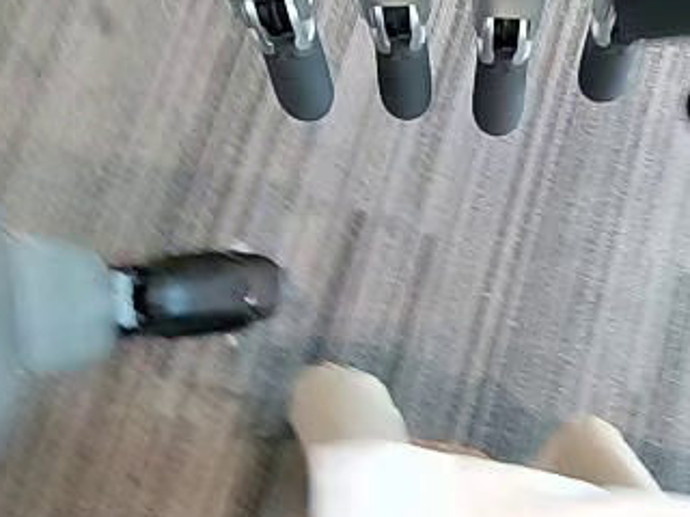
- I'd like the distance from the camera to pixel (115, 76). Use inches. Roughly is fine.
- Estimated at 22 inches.
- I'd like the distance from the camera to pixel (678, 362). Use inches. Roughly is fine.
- Estimated at 22 inches.
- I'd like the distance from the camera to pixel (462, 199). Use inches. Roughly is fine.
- Estimated at 23 inches.
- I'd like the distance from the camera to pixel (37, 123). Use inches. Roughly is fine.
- Estimated at 22 inches.
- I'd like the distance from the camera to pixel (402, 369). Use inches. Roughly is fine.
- Estimated at 22 inches.
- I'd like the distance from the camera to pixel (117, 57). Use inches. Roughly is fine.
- Estimated at 23 inches.
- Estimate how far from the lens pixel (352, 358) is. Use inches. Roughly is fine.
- 22 inches.
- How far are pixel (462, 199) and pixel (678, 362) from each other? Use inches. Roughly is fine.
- That's roughly 10 inches.
